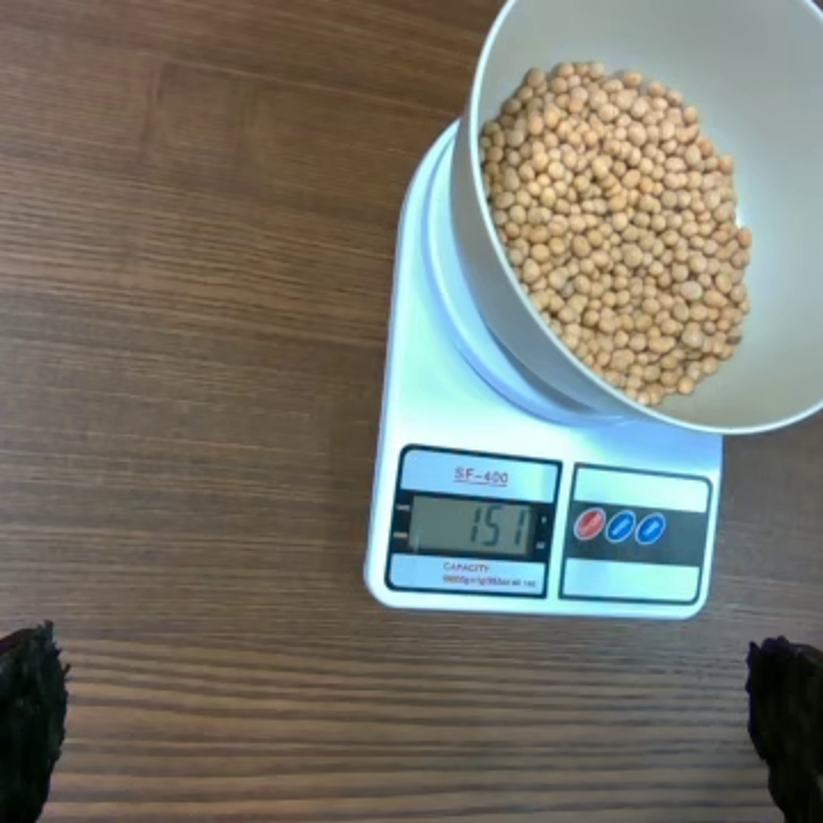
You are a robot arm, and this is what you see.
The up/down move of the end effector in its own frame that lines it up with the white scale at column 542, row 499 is 8.9 cm down.
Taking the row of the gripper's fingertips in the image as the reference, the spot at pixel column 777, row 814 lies below it.
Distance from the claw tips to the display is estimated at 19.5 cm.
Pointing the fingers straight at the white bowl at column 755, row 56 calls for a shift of 12.4 cm right and 7.1 cm up.
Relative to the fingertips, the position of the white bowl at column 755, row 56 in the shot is higher.
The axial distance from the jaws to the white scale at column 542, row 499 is 18.0 cm.
